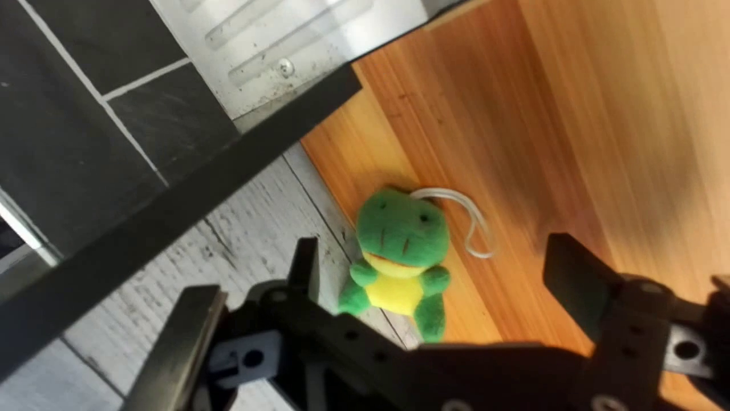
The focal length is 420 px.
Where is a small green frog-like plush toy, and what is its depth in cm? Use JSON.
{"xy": [399, 278], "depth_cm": 18.0}
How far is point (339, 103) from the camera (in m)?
0.15
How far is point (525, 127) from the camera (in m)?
0.14
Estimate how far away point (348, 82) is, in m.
0.16
